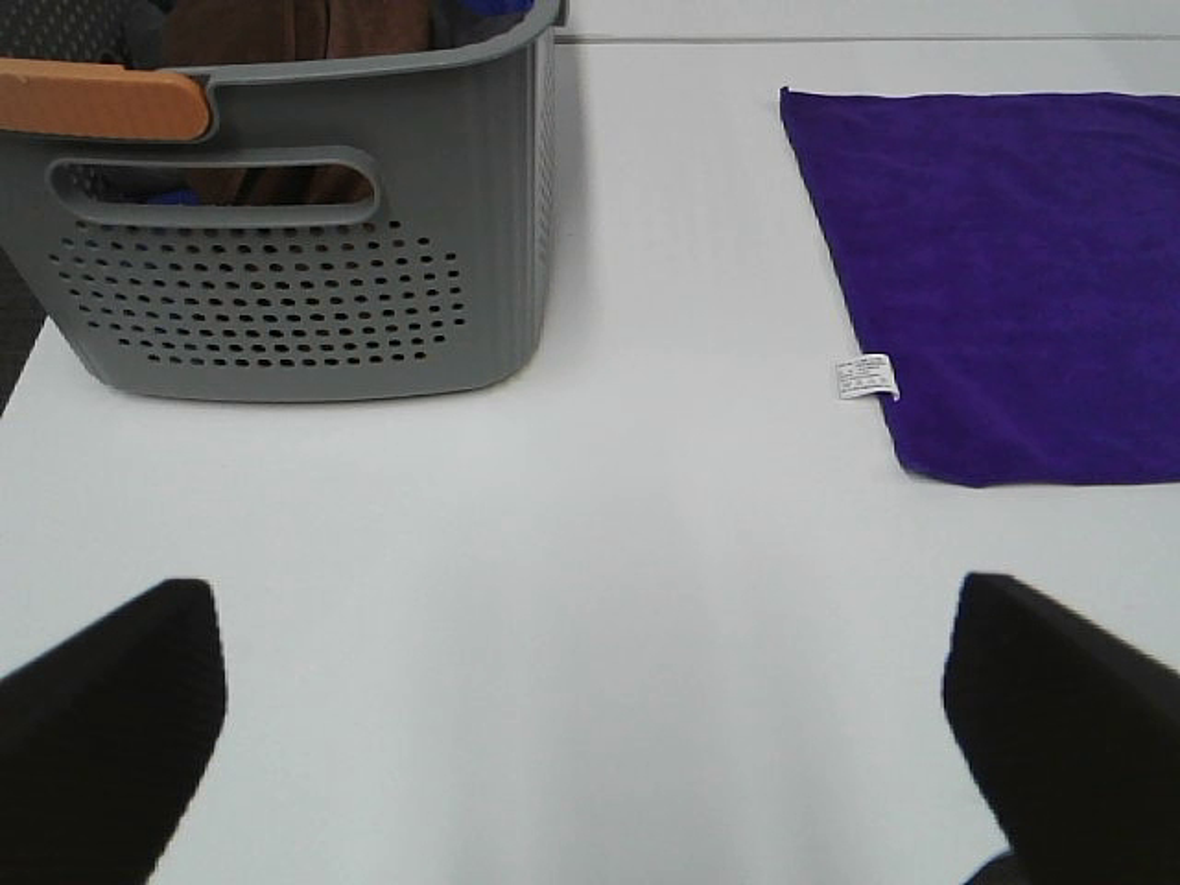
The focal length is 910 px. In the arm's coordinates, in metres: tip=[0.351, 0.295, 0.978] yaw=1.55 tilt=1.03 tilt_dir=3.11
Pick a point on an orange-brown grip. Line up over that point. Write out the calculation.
Orange-brown grip: pixel (93, 96)
Where the gripper would land: below the picture
Gap right in the picture ≈ -0.156 m
Gap up in the picture ≈ 0.213 m
Picture right, in the arm's axes = (cos(yaw), sin(yaw)) = (cos(1.55), sin(1.55)) = (0.021, 1.000)
Picture up, in the arm's axes = (-sin(yaw), cos(yaw)) = (-1.000, 0.021)
Move = gap right * picture right + gap up * picture up = -0.156 * (0.021, 1.000) + 0.213 * (-1.000, 0.021) = (-0.216, -0.152) m
Goal = tip + move = (0.351, 0.295) + (-0.216, -0.152) = (0.135, 0.143) m
Length of the move = sqrt((-0.216)^2 + (-0.152)^2) = 0.264 m
Lined up before the move (within 0.02 m)? 0.264 >= 0.02, so no
